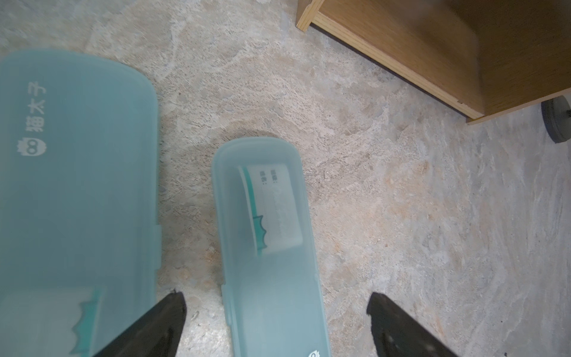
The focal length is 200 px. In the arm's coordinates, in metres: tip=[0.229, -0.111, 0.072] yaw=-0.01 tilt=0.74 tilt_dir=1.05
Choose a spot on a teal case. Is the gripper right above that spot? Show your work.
Teal case: pixel (272, 299)
Spot straight below the gripper: (250, 274)
Offset right in the picture: about 0.017 m
Offset up in the picture: about -0.019 m
Picture right, in the arm's axes = (cos(yaw), sin(yaw)) = (cos(-0.01), sin(-0.01)) = (1.000, -0.010)
Picture up, in the arm's axes = (-sin(yaw), cos(yaw)) = (0.010, 1.000)
Move = offset right * picture right + offset up * picture up = 0.017 * (1.000, -0.010) + (-0.019) * (0.010, 1.000) = (0.017, -0.019) m
Goal = tip + move = (0.229, -0.111) + (0.017, -0.019) = (0.246, -0.130) m
Distance to move = sqrt(0.017^2 + (-0.019)^2) = 0.025 m
Lined up (within 0.02 m)? 0.025 >= 0.02, so no
